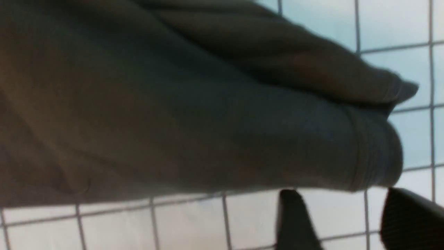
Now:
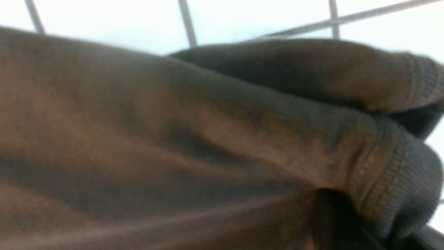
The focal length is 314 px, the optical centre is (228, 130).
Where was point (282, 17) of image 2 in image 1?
out of view
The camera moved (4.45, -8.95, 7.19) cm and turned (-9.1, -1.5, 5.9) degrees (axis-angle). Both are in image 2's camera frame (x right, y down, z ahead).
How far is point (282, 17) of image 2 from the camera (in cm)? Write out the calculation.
Match in image 1: out of view, so can't triangulate
Depth: about 10.8 cm
